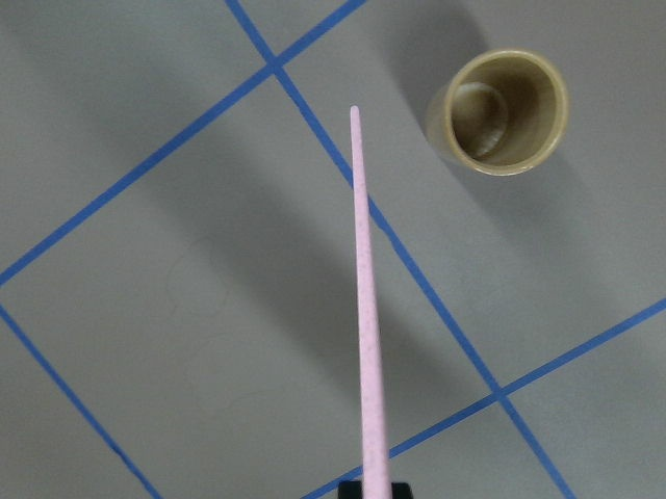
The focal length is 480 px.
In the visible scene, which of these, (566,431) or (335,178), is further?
(566,431)

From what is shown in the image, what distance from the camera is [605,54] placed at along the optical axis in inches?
16.36

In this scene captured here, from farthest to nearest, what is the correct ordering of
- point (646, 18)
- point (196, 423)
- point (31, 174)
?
1. point (196, 423)
2. point (31, 174)
3. point (646, 18)

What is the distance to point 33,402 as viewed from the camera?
546mm

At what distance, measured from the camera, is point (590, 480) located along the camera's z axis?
510mm

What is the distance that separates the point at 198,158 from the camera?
1.526 ft

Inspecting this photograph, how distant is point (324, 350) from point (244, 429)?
13.2cm

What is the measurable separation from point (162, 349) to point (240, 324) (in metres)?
0.092

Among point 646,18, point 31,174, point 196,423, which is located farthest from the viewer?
point 196,423

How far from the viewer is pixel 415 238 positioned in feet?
1.531

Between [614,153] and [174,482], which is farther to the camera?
[174,482]

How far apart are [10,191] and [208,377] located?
0.915 ft

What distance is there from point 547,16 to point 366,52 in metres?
0.157

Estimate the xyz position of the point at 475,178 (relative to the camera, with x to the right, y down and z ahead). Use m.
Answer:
(0.131, -0.065, 0.448)

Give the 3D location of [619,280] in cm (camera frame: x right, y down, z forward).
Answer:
(27.3, 3.1, 45.9)

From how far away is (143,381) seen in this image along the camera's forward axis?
0.528 metres

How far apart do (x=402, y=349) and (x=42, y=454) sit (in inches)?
17.36

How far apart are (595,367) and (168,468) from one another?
47.6 centimetres

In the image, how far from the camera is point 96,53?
0.449 m

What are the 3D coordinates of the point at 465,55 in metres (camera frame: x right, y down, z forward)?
(0.116, -0.170, 0.425)

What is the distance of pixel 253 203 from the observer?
471 mm

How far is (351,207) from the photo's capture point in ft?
1.524
